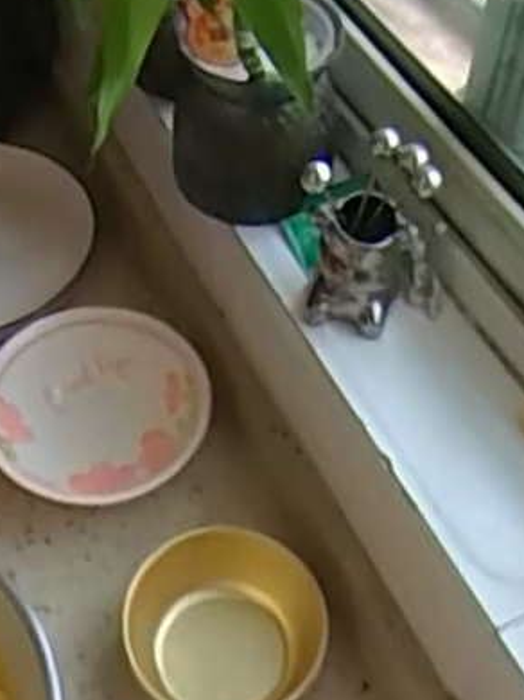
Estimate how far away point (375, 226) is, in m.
0.628
